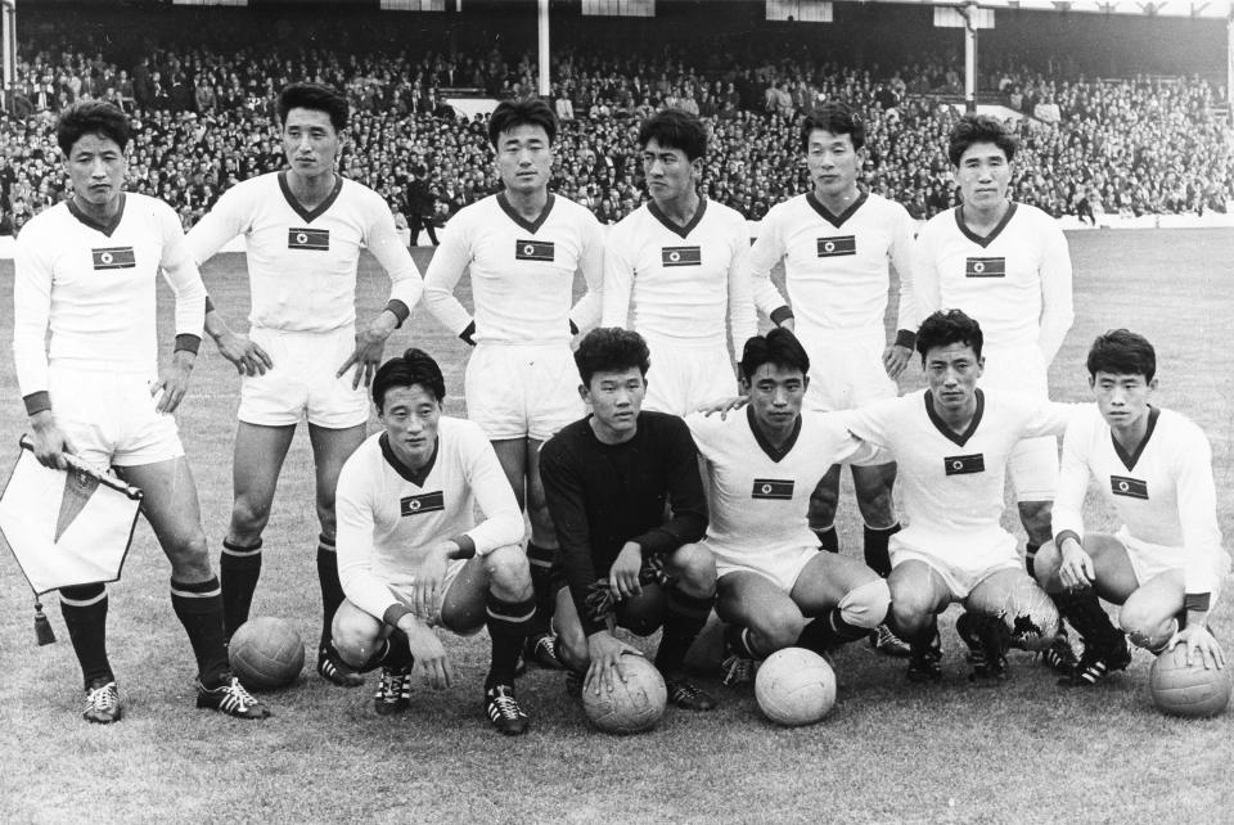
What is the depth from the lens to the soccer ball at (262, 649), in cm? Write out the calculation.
Edges: (228, 654), (305, 654)
Real size parallel to the image plane ≈ 28.1 cm
Size in the image = 305 - 228 = 77 px
Focal length ≈ 1430 px
Depth = focal length · real size / size in the image = 1430 · 28.1 / 77 = 521.9 cm
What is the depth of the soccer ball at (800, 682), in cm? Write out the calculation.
Edges: (753, 687), (836, 687)
Real size parallel to the image plane ≈ 28.2 cm
Size in the image = 836 - 753 = 83 px
Depth = focal length · real size / size in the image = 1430 · 28.2 / 83 = 485.9 cm
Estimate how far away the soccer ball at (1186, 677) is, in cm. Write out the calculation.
Edges: (1148, 682), (1233, 682)
Real size parallel to the image plane ≈ 28.5 cm
Size in the image = 1233 - 1148 = 85 px
Depth = focal length · real size / size in the image = 1430 · 28.5 / 85 = 479.5 cm
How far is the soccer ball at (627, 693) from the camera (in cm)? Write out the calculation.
Edges: (581, 694), (667, 694)
Real size parallel to the image plane ≈ 28.8 cm
Size in the image = 667 - 581 = 86 px
Depth = focal length · real size / size in the image = 1430 · 28.8 / 86 = 478.9 cm
